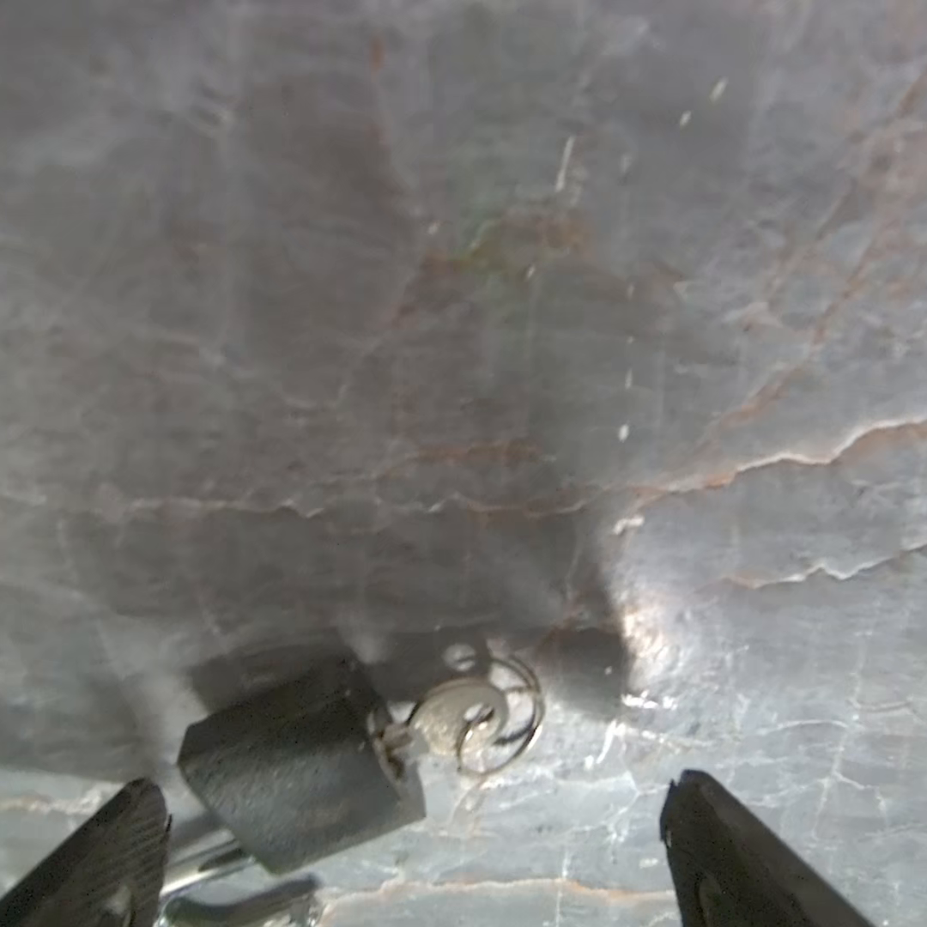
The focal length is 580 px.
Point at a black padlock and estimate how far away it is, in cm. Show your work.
Location: (295, 770)
Endpoints: (213, 814), (400, 728)
Size in pixels = sqrt((400 - 213)^2 + (814 - 728)^2) = 206 px
Physical size ≈ 3.2 cm
Distance = focal length * physical size / size in pixels = 580 * 3.2 / 206 = 9.0 cm
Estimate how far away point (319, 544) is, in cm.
8.7
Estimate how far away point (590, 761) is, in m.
0.109
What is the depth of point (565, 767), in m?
0.109
